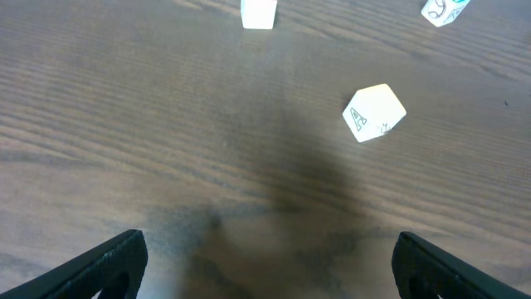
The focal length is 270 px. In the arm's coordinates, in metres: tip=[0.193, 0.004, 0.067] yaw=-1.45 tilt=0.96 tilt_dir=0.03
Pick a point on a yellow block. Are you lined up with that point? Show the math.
Yellow block: pixel (373, 112)
Spot straight below the gripper: (247, 267)
Error right in the image ≈ 0.085 m
Error up in the image ≈ 0.103 m
Image right, in the arm's axes = (cos(yaw), sin(yaw)) = (cos(-1.45), sin(-1.45)) = (0.121, -0.993)
Image up, in the arm's axes = (-sin(yaw), cos(yaw)) = (0.993, 0.121)
Move = error right × image right + error up × image up = 0.085 × (0.121, -0.993) + 0.103 × (0.993, 0.121) = (0.113, -0.072) m
Goal = tip + move = (0.193, 0.004) + (0.113, -0.072) = (0.306, -0.068) m
Distance to move = √(0.113² + (-0.072)²) = 0.134 m
Lined up (within 0.02 m)? 0.134 ≥ 0.02, so no
